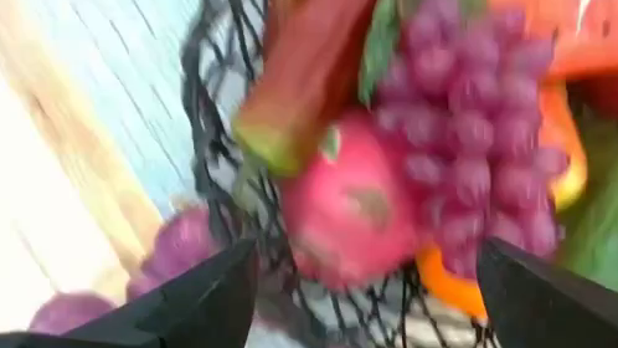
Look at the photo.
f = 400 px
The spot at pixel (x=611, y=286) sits 16.6 cm from the camera.
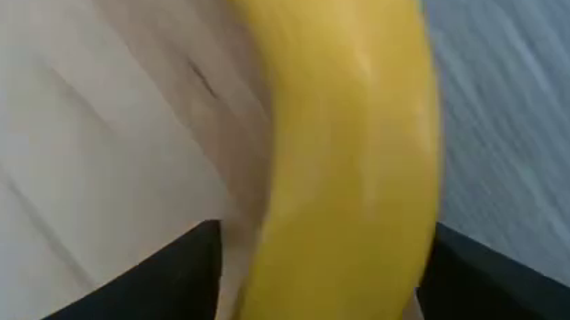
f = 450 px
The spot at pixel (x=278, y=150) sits 8.8 cm from the camera.
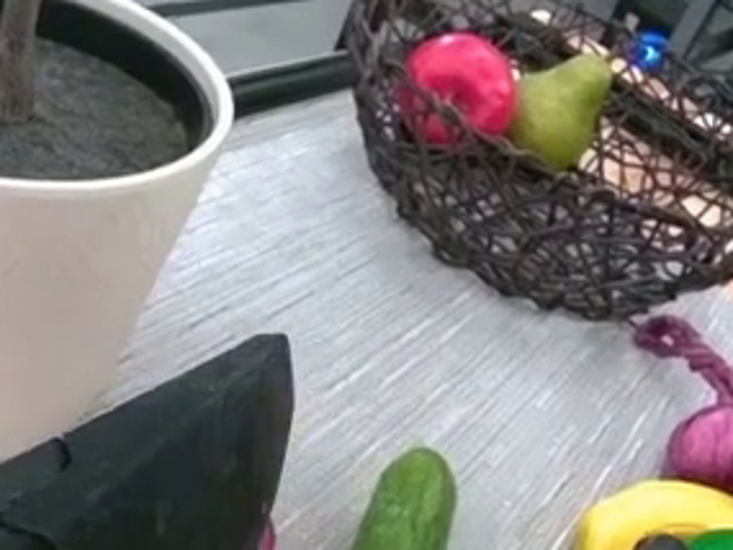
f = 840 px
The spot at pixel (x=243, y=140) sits 53.1 cm from the camera.
